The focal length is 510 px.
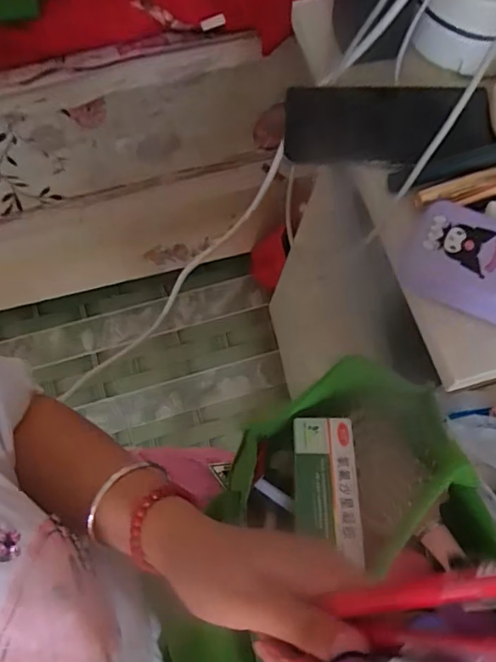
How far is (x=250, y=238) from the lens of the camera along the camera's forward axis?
119.3 centimetres

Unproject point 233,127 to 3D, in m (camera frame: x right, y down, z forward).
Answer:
(-0.015, -0.317, 0.997)

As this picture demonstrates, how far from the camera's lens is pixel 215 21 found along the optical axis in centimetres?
87.9

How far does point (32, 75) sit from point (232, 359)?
0.595 meters

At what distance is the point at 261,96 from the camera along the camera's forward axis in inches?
37.51

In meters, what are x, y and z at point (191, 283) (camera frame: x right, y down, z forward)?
(-0.125, -0.075, 1.279)

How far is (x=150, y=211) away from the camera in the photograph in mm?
1089

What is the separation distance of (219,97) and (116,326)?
1.774ft

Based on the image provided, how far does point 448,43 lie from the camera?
464mm

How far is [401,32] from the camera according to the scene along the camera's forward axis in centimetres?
46.2

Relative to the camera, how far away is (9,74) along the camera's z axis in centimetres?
87.6

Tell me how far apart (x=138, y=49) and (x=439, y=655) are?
926 millimetres

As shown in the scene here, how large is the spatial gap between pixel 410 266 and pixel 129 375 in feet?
2.931

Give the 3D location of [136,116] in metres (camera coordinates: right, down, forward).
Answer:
(-0.173, -0.313, 0.949)

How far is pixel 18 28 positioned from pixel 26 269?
0.399 m

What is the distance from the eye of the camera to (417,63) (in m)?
0.467

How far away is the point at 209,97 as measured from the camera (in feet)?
3.109
